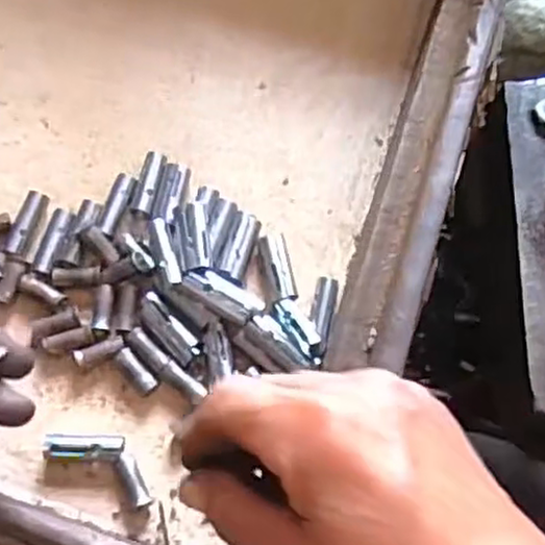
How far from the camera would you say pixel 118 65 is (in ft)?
1.461

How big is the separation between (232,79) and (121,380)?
0.190 metres

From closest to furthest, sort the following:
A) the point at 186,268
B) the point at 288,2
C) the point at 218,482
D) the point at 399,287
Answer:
the point at 218,482
the point at 399,287
the point at 186,268
the point at 288,2

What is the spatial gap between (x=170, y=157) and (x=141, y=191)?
0.102 ft

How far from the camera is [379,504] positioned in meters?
0.199

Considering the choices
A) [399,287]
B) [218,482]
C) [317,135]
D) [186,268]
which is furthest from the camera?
[317,135]

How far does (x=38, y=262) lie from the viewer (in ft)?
1.262

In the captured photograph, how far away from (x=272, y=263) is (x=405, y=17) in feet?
0.638

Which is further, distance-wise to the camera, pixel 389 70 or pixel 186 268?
pixel 389 70

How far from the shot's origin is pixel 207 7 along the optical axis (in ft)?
1.536

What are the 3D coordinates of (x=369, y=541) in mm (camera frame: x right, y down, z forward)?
(26, 72, 198)

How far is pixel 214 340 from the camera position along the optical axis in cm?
37.1

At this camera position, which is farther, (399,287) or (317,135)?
(317,135)

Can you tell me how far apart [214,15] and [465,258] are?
237mm

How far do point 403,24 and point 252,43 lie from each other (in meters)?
0.096

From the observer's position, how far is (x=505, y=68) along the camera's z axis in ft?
1.564

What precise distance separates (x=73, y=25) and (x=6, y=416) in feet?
0.897

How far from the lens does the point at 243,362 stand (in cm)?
37.2

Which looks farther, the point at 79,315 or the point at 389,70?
the point at 389,70

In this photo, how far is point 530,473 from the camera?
14.74 inches

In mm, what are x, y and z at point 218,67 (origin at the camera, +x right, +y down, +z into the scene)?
(-33, -123, 443)

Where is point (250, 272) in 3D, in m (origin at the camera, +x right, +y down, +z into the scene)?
(-0.012, 0.000, 0.399)

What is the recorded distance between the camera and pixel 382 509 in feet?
0.651
